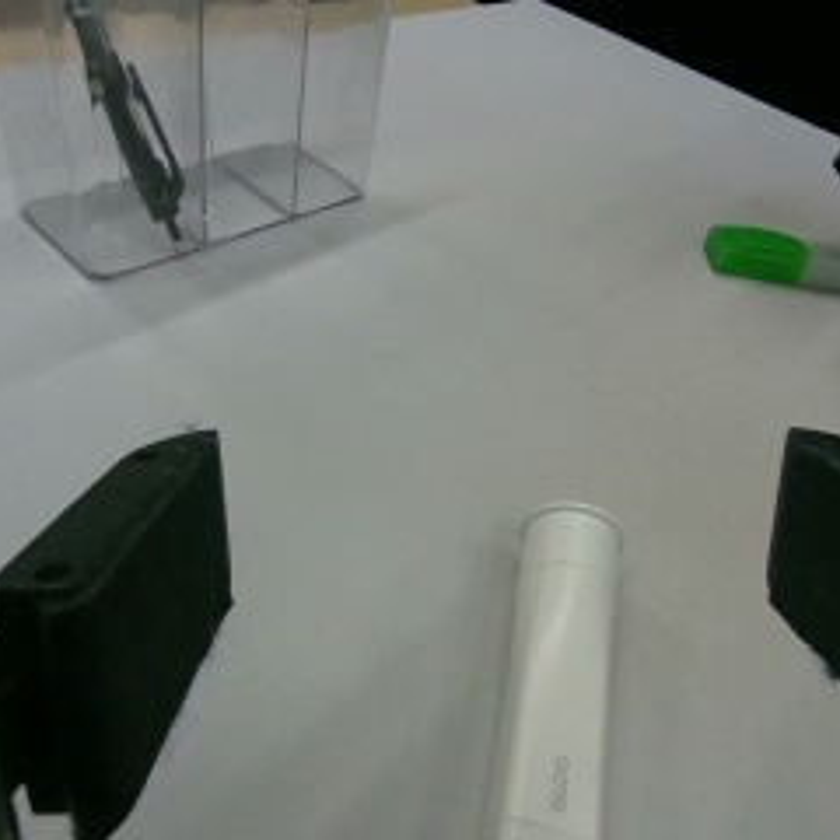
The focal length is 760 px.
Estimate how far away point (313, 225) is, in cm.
30.7
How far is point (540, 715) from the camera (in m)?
0.151
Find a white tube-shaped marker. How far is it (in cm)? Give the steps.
Position in the image: (558, 694)
Edge pixels: (514, 668), (608, 675)
Apparent span = sqrt((608 - 514)**2 + (675 - 668)**2) = 94 px
Physical span ~ 2.0 cm
Depth = focal length * physical span / apparent span = 760 * 2.0 / 94 = 16.2 cm
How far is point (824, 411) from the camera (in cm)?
28.0
